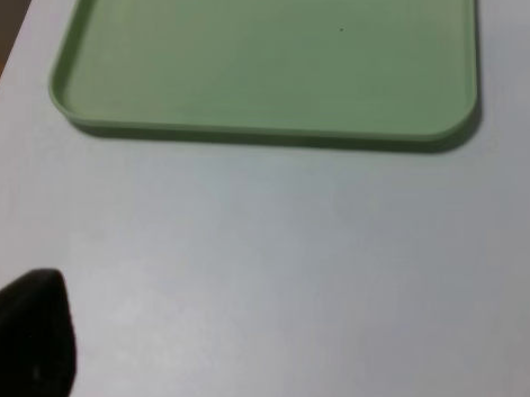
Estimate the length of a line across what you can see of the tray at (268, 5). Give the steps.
True size: about 26.5 cm
Edge pixels: (75, 9), (474, 9)
Apparent size = 474 - 75 = 399 px
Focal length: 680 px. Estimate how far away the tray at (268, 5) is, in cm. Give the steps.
Depth = focal length * true size / apparent size = 680 * 26.5 / 399 = 45.2 cm
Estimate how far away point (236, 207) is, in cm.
38.9
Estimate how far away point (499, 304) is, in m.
0.353
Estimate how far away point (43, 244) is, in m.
0.383
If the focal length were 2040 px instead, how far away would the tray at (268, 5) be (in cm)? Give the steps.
Depth = focal length * true size / apparent size = 2040 * 26.5 / 399 = 135.5 cm
